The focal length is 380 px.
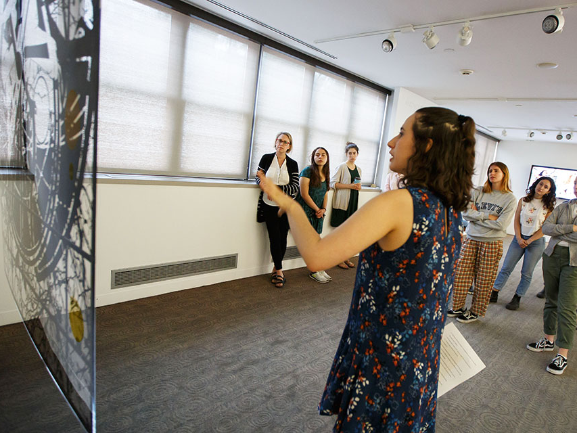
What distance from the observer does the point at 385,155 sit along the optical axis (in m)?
5.90

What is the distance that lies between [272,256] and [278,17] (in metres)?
2.30

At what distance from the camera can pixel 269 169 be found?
3.77 metres

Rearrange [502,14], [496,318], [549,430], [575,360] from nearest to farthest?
[549,430] → [502,14] → [575,360] → [496,318]

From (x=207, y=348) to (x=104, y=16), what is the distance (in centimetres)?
261

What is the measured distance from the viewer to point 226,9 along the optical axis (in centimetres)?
326

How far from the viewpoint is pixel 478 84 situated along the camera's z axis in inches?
188

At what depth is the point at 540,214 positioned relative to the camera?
12.7 ft

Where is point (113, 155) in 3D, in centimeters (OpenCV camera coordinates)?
(-141, -49, 303)

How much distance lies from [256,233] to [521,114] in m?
5.32

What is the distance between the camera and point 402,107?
18.8 ft

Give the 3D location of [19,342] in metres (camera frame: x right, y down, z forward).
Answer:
(-1.65, 0.78, 2.33)

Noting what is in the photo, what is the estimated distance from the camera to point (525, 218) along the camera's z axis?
3.95 m

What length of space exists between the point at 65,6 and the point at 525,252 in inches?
185

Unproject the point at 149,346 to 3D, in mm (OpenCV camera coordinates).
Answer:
(-916, 852, 2484)

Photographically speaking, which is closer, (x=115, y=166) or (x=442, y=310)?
(x=442, y=310)

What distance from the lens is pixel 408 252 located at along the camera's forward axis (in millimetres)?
882

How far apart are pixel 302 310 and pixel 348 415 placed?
2.46 meters

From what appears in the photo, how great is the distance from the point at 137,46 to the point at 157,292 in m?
2.05

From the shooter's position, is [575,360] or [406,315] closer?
[406,315]

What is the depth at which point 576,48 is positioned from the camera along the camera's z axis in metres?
3.12

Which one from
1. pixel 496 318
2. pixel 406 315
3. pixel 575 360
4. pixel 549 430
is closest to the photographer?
pixel 406 315

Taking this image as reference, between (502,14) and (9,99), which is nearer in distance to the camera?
(9,99)
